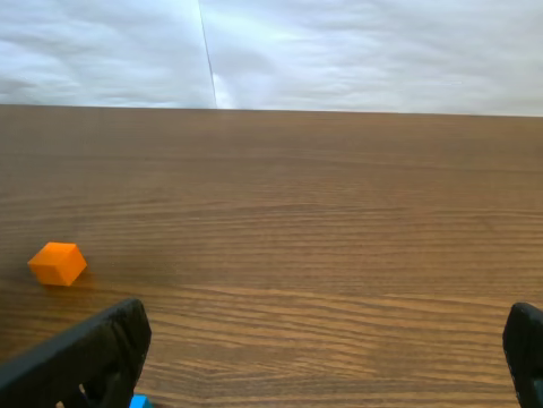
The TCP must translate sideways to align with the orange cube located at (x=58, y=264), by 22.6 cm left.
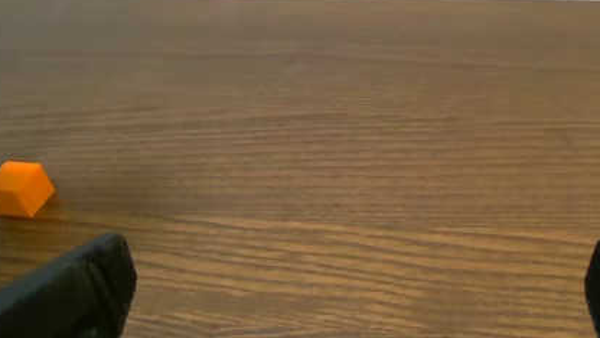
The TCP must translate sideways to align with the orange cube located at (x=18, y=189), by 22.6 cm left.
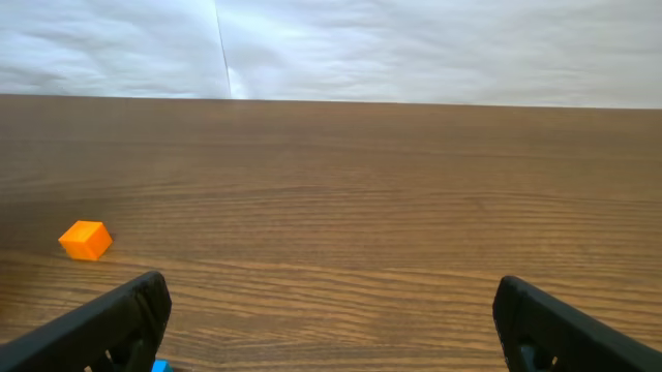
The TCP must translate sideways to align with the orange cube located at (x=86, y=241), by 22.6 cm left.
